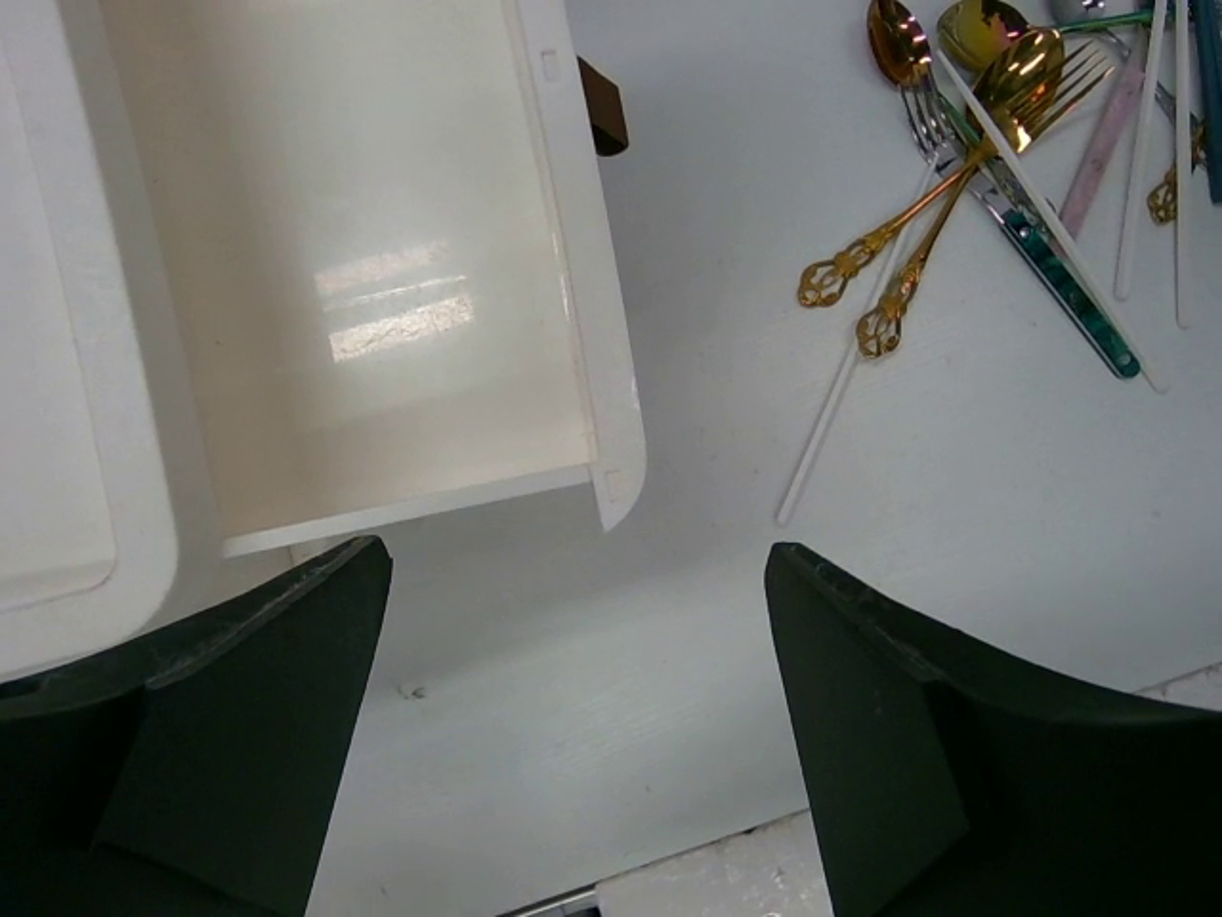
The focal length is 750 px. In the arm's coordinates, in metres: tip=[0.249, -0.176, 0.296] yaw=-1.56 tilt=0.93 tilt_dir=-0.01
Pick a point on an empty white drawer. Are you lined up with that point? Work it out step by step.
Empty white drawer: at (573, 249)
Spot straight below the gripper: (584, 523)
Gap right in the picture ≈ -0.002 m
Gap up in the picture ≈ 0.083 m
Picture right, in the arm's axes = (cos(yaw), sin(yaw)) = (cos(-1.56), sin(-1.56)) = (0.011, -1.000)
Picture up, in the arm's axes = (-sin(yaw), cos(yaw)) = (1.000, 0.011)
Move = gap right × picture right + gap up × picture up = -0.002 × (0.011, -1.000) + 0.083 × (1.000, 0.011) = (0.083, 0.003) m
Target = tip + move = (0.249, -0.176) + (0.083, 0.003) = (0.332, -0.173) m
Distance to move = √(0.083² + 0.003²) = 0.083 m
Lined up (within 0.02 m)? 0.083 ≥ 0.02, so no
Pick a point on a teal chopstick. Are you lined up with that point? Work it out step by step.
Teal chopstick: at (1070, 287)
Spot straight below the gripper: (584, 523)
Gap right in the picture ≈ 0.278 m
Gap up in the picture ≈ 0.136 m
Picture right, in the arm's axes = (cos(yaw), sin(yaw)) = (cos(-1.56), sin(-1.56)) = (0.011, -1.000)
Picture up, in the arm's axes = (-sin(yaw), cos(yaw)) = (1.000, 0.011)
Move = gap right × picture right + gap up × picture up = 0.278 × (0.011, -1.000) + 0.136 × (1.000, 0.011) = (0.139, -0.277) m
Target = tip + move = (0.249, -0.176) + (0.139, -0.277) = (0.388, -0.453) m
Distance to move = √(0.139² + (-0.277)²) = 0.310 m
Lined up (within 0.02 m)? 0.310 ≥ 0.02, so no
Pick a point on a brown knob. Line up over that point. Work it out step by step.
Brown knob: at (604, 106)
Spot straight below the gripper: (584, 523)
Gap right in the picture ≈ 0.008 m
Gap up in the picture ≈ 0.141 m
Picture right, in the arm's axes = (cos(yaw), sin(yaw)) = (cos(-1.56), sin(-1.56)) = (0.011, -1.000)
Picture up, in the arm's axes = (-sin(yaw), cos(yaw)) = (1.000, 0.011)
Move = gap right × picture right + gap up × picture up = 0.008 × (0.011, -1.000) + 0.141 × (1.000, 0.011) = (0.141, -0.006) m
Target = tip + move = (0.249, -0.176) + (0.141, -0.006) = (0.390, -0.182) m
Distance to move = √(0.141² + (-0.006)²) = 0.141 m
Lined up to begin with (within 0.02 m)? 0.141 ≥ 0.02, so no
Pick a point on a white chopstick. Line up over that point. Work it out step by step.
White chopstick: at (823, 425)
Spot straight below the gripper: (584, 523)
Gap right in the picture ≈ 0.138 m
Gap up in the picture ≈ 0.057 m
Picture right, in the arm's axes = (cos(yaw), sin(yaw)) = (cos(-1.56), sin(-1.56)) = (0.011, -1.000)
Picture up, in the arm's axes = (-sin(yaw), cos(yaw)) = (1.000, 0.011)
Move = gap right × picture right + gap up × picture up = 0.138 × (0.011, -1.000) + 0.057 × (1.000, 0.011) = (0.059, -0.137) m
Target = tip + move = (0.249, -0.176) + (0.059, -0.137) = (0.308, -0.313) m
Distance to move = √(0.059² + (-0.137)²) = 0.149 m
Lined up to begin with (within 0.02 m)? 0.149 ≥ 0.02, so no
